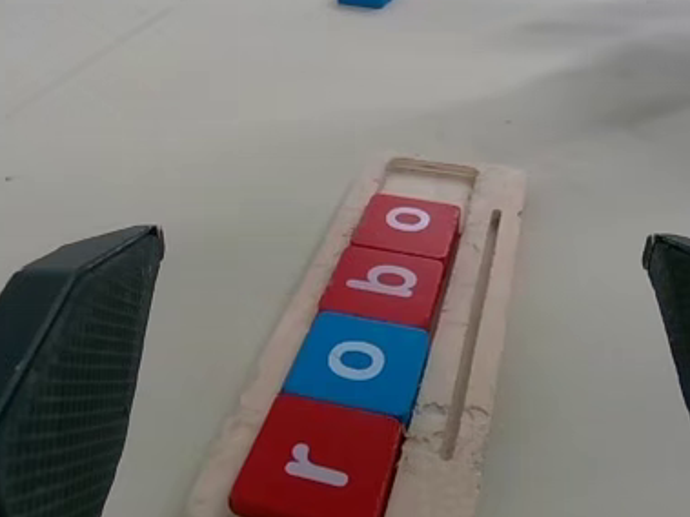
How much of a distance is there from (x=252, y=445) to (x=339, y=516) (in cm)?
3.1

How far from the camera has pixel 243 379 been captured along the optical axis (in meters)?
0.195

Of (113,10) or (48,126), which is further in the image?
(113,10)

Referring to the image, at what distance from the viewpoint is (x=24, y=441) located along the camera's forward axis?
6.3cm

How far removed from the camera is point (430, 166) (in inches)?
10.79

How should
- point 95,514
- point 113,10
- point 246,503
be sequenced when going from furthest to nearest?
point 113,10
point 246,503
point 95,514

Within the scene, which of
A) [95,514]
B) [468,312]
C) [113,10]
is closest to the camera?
[95,514]

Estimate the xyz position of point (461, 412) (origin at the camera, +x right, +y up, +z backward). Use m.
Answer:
(0.029, -0.038, -0.178)

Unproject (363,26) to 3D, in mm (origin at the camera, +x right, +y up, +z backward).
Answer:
(11, 140, -423)

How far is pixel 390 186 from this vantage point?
0.270 meters

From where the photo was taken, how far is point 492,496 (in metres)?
0.171

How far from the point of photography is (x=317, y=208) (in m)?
0.263

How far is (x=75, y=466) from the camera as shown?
7.3 cm

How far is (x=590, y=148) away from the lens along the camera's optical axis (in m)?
0.303

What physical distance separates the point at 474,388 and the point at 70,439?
0.130 meters

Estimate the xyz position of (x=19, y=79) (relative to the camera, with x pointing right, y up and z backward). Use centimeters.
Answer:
(-16.4, 9.0, -35.6)

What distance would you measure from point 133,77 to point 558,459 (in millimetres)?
282

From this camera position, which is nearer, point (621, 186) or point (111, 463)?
point (111, 463)

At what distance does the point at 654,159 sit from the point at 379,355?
17.8cm

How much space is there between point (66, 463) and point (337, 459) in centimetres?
9.5

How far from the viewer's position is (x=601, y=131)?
0.315 m

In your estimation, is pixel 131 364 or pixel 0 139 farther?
pixel 0 139
